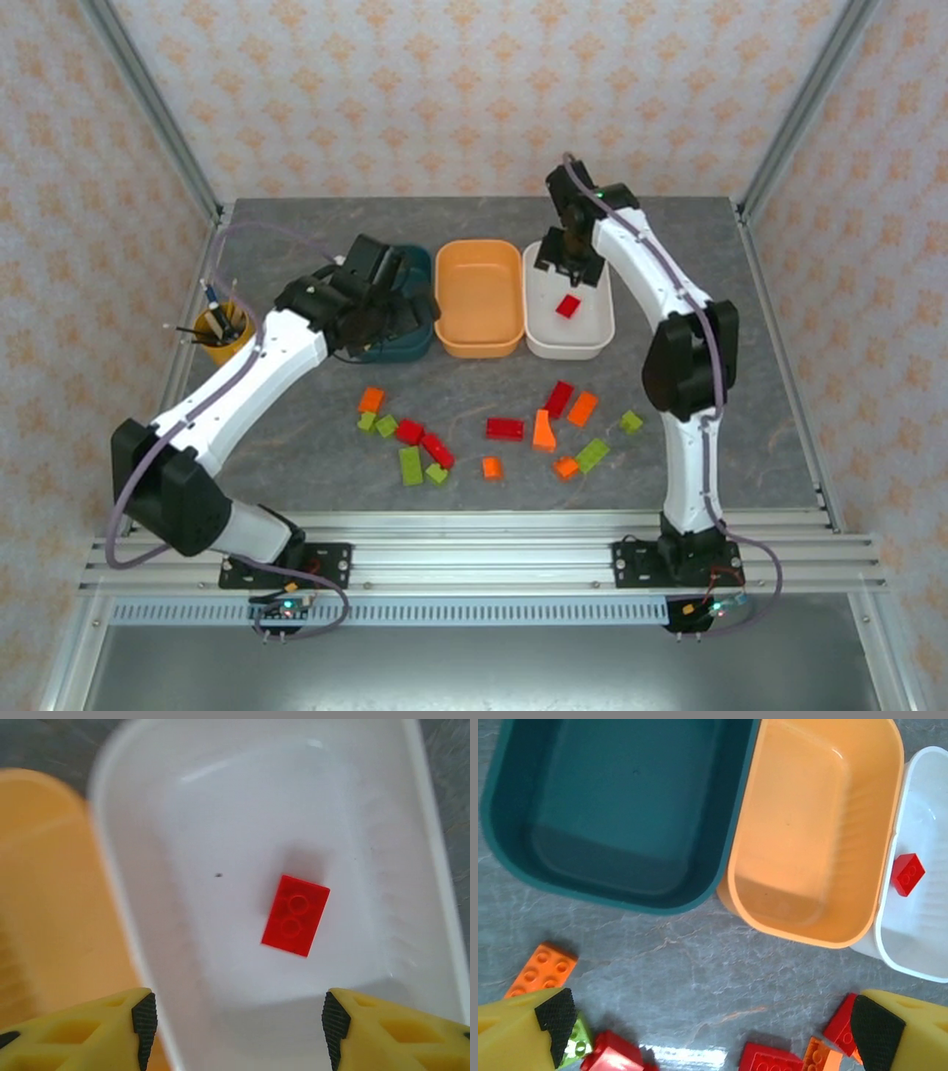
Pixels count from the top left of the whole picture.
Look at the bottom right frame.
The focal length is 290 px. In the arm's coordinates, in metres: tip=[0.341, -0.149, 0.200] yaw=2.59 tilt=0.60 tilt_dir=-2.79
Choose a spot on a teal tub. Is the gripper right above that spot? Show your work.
Teal tub: pixel (625, 807)
Going straight down, the gripper lands at: (636, 935)
Gap right in the image ~ -0.010 m
Gap up in the image ~ 0.117 m
Image right, in the arm's axes = (cos(yaw), sin(yaw)) = (cos(2.59), sin(2.59)) = (-0.852, 0.524)
Image up, in the arm's axes = (-sin(yaw), cos(yaw)) = (-0.524, -0.852)
Move = gap right * image right + gap up * image up = -0.010 * (-0.852, 0.524) + 0.117 * (-0.524, -0.852) = (-0.053, -0.105) m
Goal = tip + move = (0.341, -0.149) + (-0.053, -0.105) = (0.288, -0.254) m
Distance to move = sqrt((-0.053)**2 + (-0.105)**2) = 0.118 m
Lined up (within 0.02 m)? 0.118 >= 0.02, so no
